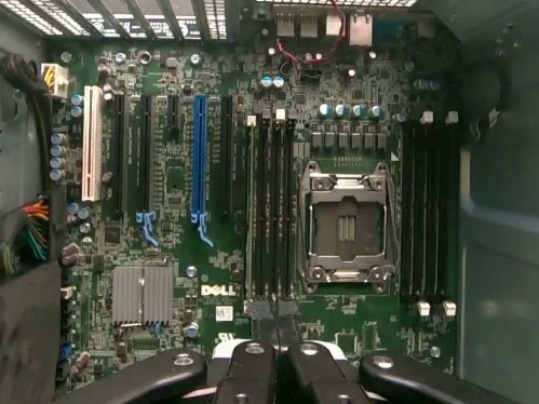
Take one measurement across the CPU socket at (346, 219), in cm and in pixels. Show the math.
Real size ≈ 8.5 cm
Endpoints: (346, 174), (346, 282)
Apparent size = 282 - 174 = 108 px
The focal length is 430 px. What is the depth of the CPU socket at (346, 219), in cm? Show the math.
Distance = focal length · real size / apparent size = 430 · 8.5 / 108 = 33.8 cm
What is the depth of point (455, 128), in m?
0.34
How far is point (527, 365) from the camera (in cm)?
26.1
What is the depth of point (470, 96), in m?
0.33
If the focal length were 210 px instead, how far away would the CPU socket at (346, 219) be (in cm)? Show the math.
Distance = focal length · real size / apparent size = 210 · 8.5 / 108 = 16.5 cm
